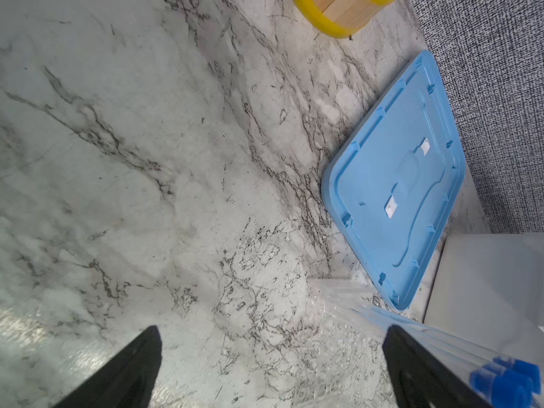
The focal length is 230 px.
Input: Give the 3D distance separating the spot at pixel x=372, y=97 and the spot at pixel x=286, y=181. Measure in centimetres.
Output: Measured point to point, the spot at pixel x=372, y=97 and the spot at pixel x=286, y=181 are 18.8 centimetres apart.
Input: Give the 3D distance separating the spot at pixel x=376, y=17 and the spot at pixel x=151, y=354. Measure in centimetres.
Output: Measured point to point, the spot at pixel x=376, y=17 and the spot at pixel x=151, y=354 are 42.8 centimetres apart.
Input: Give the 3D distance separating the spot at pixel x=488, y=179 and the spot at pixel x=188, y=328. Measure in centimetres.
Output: Measured point to point, the spot at pixel x=488, y=179 and the spot at pixel x=188, y=328 are 70.9 centimetres apart.
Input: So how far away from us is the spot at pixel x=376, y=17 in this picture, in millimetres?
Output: The z-distance from the camera to the spot at pixel x=376, y=17 is 324 millimetres.
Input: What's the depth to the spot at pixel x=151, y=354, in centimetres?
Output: The distance from the camera to the spot at pixel x=151, y=354 is 8.6 centimetres.
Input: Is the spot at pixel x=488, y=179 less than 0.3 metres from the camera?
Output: No.
